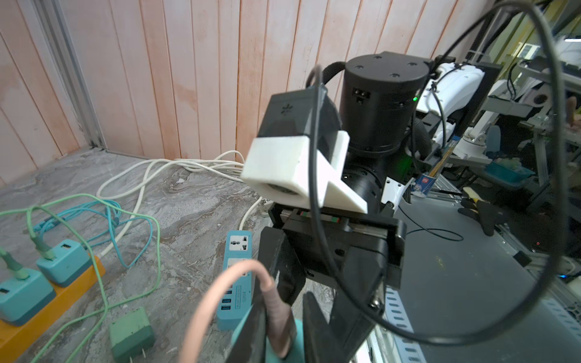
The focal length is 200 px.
> What is the distance that the fingertips are from the pink plug located at [276, 314] (millimeters)?
12
